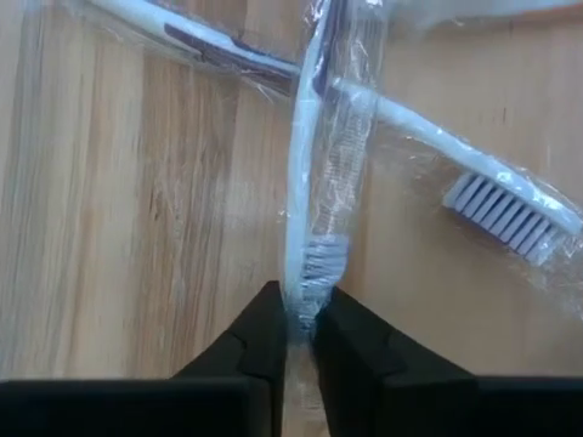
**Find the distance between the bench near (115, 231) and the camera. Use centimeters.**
I'd say 12.8 cm.

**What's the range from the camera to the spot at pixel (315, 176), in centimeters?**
Roughly 11.0 cm from the viewpoint.

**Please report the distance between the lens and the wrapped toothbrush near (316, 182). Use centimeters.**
Depth: 11.0 cm.

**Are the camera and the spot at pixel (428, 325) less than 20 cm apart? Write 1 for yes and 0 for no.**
1

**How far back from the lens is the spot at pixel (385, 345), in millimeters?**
Depth: 69 mm.

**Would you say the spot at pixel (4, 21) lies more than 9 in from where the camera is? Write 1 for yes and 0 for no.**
0

